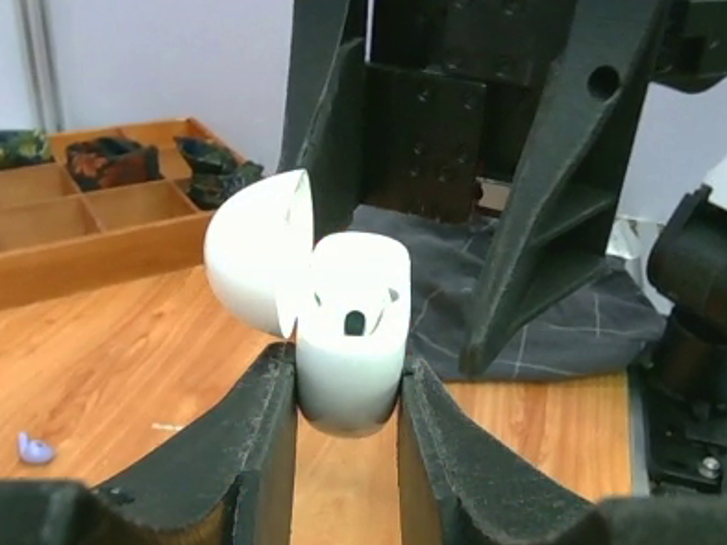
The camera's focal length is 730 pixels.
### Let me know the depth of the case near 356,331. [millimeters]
132

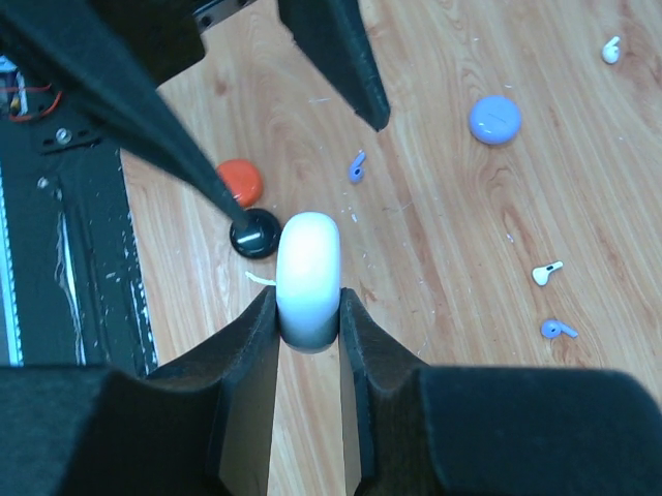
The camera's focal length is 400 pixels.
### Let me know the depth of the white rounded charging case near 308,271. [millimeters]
122

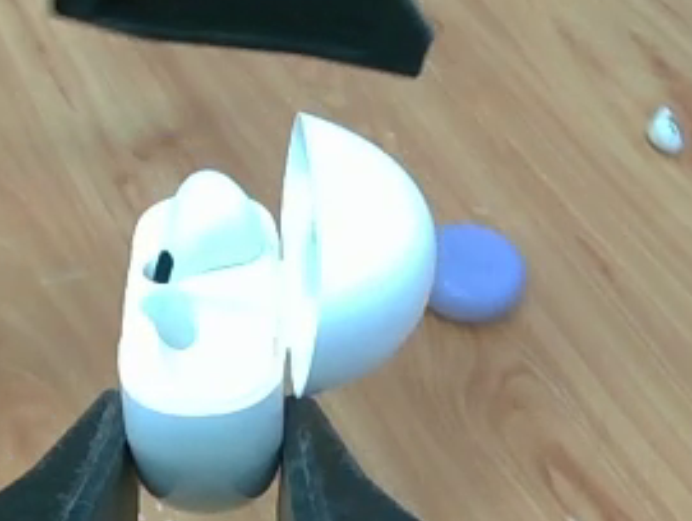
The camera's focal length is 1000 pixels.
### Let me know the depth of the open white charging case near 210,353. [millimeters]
120

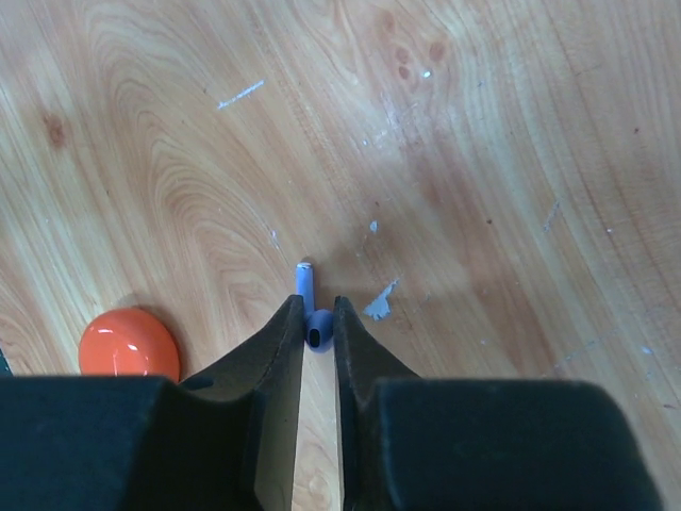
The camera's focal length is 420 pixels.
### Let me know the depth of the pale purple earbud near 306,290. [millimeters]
152

